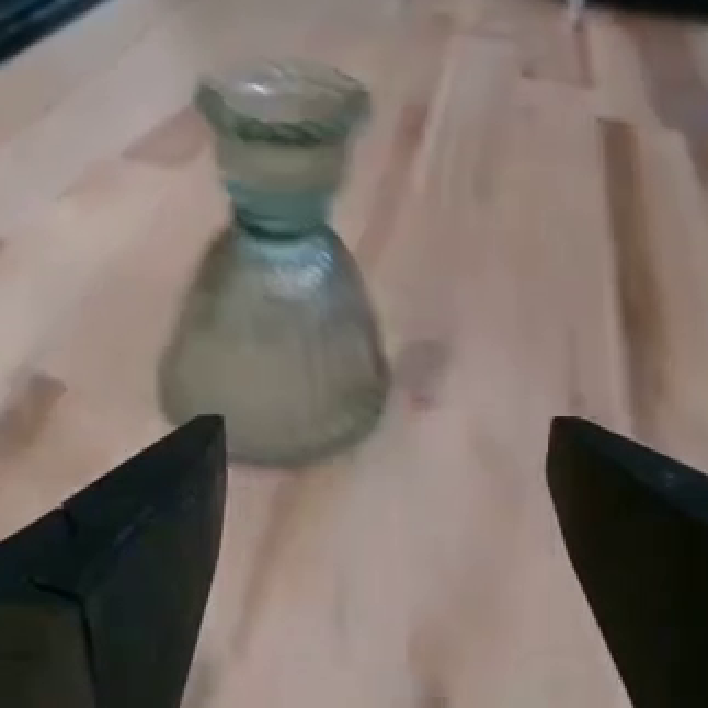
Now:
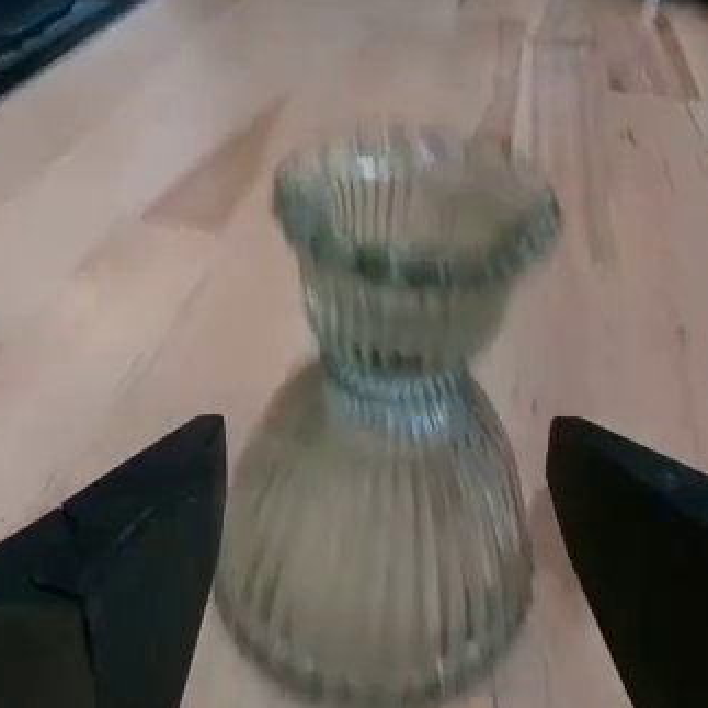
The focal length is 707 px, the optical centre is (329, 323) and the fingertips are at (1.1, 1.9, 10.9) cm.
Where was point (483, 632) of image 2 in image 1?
[340, 417]
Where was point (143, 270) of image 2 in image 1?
[116, 194]
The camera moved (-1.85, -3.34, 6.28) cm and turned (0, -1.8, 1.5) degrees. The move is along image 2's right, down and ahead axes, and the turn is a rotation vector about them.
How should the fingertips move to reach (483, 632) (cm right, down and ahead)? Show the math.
Match in image 1: (340, 417)
Lens distortion: small
Without the rotation = (340, 417) rotated by (0, 1.8, -1.5) degrees = (365, 416)
Shift in y = 416 - 632 = -216 px
Pixels from centre = 416 - 323 = 93 px
Depth = (focal length * move down - pixels from centre * move ahead) / shift = (707 * (-3.34) - 93 * 6.28) / (-216) = (-2361.38 - 584.04) / (-216) = -2945.42 / (-216) = 13.6 cm
Right of the camera = (x - centre x) * depth / focal length = (483 - 329) * 13.6 / 707 = 3.0 cm
Down from the camera = (y - centre y) * depth / focal length = (632 - 323) * 13.6 / 707 = 5.9 cm
Offset = (right, down, depth) - fingertips = (3.0, 5.9, 13.6) - (1.1, 1.9, 10.9) = (1.9, 4.0, 2.7) cm
Between the fingers? no
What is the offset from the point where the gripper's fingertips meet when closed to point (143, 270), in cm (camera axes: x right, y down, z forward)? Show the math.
Match in image 1: (116, 194)
Lens distortion: small
Without the rotation = (116, 194) rotated by (0, 1.8, -1.5) degrees = (137, 200)
Shift in y = 200 - 270 = -70 px
Pixels from centre = 200 - 323 = -123 px
Depth = (focal length * move down - pixels from centre * move ahead) / shift = (707 * (-3.34) - (-123) * 6.28) / (-70) = (-2361.38 - (-772.44)) / (-70) = -1588.94 / (-70) = 22.7 cm
Right of the camera = (x - centre x) * depth / focal length = (143 - 329) * 22.7 / 707 = -6.0 cm
Down from the camera = (y - centre y) * depth / focal length = (270 - 323) * 22.7 / 707 = -1.7 cm
Offset = (right, down, depth) - fingertips = (-6.0, -1.7, 22.7) - (1.1, 1.9, 10.9) = (-7.1, -3.6, 11.8) cm
Between the fingers? no
